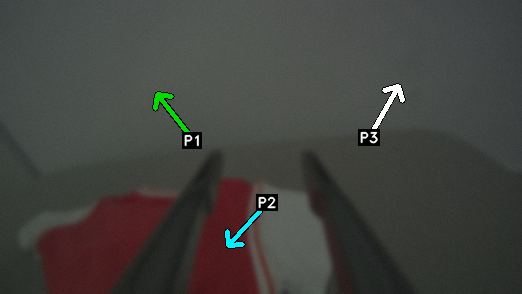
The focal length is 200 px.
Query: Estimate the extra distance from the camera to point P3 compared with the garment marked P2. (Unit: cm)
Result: 30.1cm
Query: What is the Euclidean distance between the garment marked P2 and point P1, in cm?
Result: 53.2cm
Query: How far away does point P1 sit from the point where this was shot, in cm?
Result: 59.7cm
